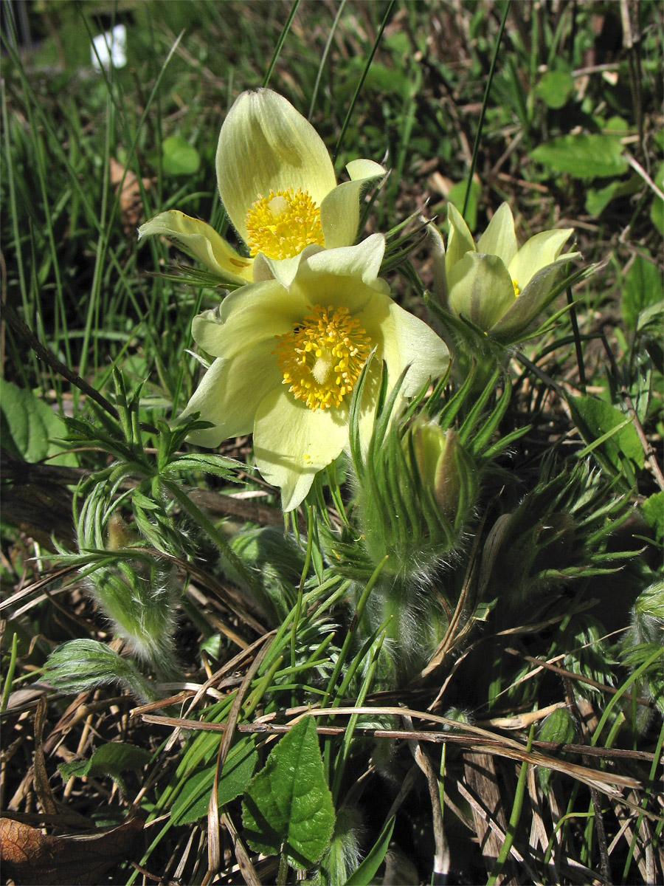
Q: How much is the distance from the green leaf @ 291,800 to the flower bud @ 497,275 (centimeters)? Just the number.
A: 11.7
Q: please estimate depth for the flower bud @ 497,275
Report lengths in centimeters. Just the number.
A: 22.5
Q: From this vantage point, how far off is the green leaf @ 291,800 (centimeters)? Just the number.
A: 22.0
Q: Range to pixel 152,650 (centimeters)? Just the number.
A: 24.7
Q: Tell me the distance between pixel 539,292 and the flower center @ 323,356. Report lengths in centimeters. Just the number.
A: 4.8
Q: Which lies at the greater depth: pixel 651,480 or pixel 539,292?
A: pixel 651,480
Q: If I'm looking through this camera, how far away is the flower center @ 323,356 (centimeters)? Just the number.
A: 23.3
